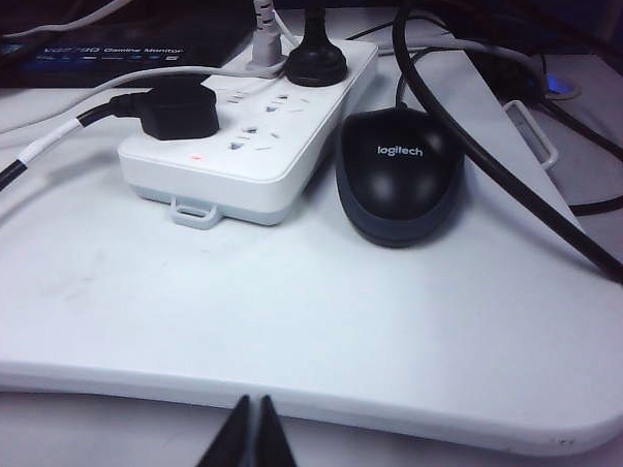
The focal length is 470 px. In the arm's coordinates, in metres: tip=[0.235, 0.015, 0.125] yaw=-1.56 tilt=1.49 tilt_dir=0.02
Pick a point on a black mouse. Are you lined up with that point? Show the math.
Black mouse: at (398, 178)
Spot straight below the gripper: below the picture
Gap right in the picture: about 0.048 m
Gap up in the picture: about 0.116 m
Picture right, in the arm's axes = (cos(yaw), sin(yaw)) = (cos(-1.56), sin(-1.56)) = (0.011, -1.000)
Picture up, in the arm's axes = (-sin(yaw), cos(yaw)) = (1.000, 0.011)
Move = gap right * picture right + gap up * picture up = 0.048 * (0.011, -1.000) + 0.116 * (1.000, 0.011) = (0.117, -0.047) m
New position = tip + move = (0.235, 0.015) + (0.117, -0.047) = (0.352, -0.032) m
Distance to move = sqrt(0.117^2 + (-0.047)^2) = 0.126 m
Lined up (within 0.02 m)? 0.126 >= 0.02, so no
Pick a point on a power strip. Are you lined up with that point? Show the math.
Power strip: at (256, 137)
Spot straight below the gripper: below the picture
Gap right in the picture: about -0.015 m
Gap up in the picture: about 0.154 m
Picture right, in the arm's axes = (cos(yaw), sin(yaw)) = (cos(-1.56), sin(-1.56)) = (0.011, -1.000)
Picture up, in the arm's axes = (-sin(yaw), cos(yaw)) = (1.000, 0.011)
Move = gap right * picture right + gap up * picture up = -0.015 * (0.011, -1.000) + 0.154 * (1.000, 0.011) = (0.154, 0.017) m
New position = tip + move = (0.235, 0.015) + (0.154, 0.017) = (0.389, 0.032) m
Distance to move = sqrt(0.154^2 + 0.017^2) = 0.155 m
Lined up (within 0.02 m)? 0.155 >= 0.02, so no
